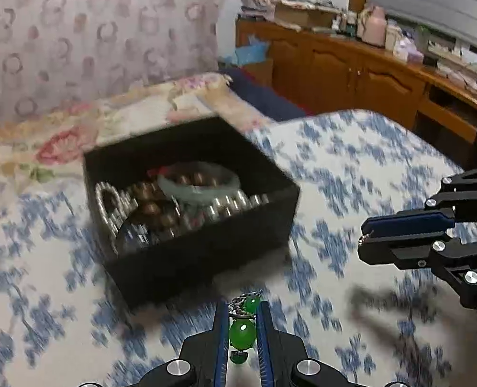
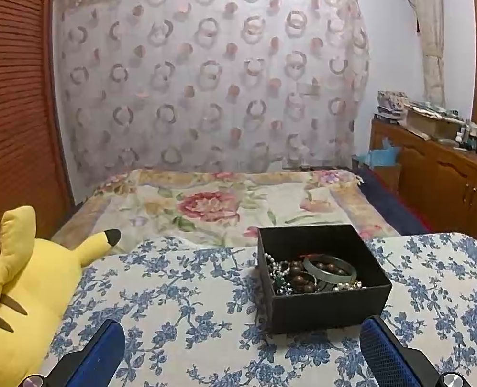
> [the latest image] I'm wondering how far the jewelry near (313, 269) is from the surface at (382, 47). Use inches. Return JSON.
{"answer_in": 92.6}
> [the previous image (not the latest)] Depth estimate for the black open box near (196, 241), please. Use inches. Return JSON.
{"answer_in": 6.5}
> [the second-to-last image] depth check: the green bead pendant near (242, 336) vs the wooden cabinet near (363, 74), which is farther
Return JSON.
{"answer": "wooden cabinet"}
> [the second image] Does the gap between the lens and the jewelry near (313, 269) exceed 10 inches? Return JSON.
{"answer": true}
